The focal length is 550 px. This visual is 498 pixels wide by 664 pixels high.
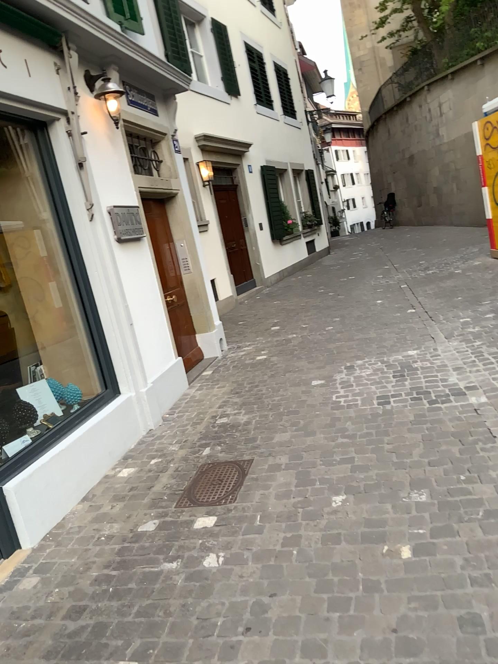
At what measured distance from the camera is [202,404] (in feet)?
15.4

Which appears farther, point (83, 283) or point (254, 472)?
point (83, 283)

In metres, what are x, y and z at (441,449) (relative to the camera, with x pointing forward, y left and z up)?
(3.08, -1.06, -0.66)

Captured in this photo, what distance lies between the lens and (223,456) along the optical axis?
11.7ft

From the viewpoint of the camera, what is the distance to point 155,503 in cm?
311

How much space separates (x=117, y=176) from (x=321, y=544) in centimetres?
332

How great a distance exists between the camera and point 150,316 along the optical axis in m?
4.78

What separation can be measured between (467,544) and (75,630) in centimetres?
161

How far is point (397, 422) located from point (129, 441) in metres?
1.93

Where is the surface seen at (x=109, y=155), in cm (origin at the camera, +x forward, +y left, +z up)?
(442, 113, 140)

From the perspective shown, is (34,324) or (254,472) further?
(34,324)

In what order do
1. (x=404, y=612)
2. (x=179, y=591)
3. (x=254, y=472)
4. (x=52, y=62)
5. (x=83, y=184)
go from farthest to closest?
(x=83, y=184), (x=52, y=62), (x=254, y=472), (x=179, y=591), (x=404, y=612)

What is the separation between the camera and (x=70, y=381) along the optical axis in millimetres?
4289

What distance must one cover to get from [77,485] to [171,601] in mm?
1366

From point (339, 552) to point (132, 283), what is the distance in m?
2.92

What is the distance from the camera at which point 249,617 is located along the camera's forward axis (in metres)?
2.07

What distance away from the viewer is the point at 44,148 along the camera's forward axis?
3.85 meters

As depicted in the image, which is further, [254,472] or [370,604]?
[254,472]

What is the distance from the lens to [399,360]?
4773 millimetres

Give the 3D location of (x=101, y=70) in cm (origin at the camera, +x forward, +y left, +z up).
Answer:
(458, 123, 216)

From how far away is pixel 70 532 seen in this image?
2984 millimetres

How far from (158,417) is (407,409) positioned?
1972 millimetres

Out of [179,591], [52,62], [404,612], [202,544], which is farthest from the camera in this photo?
[52,62]
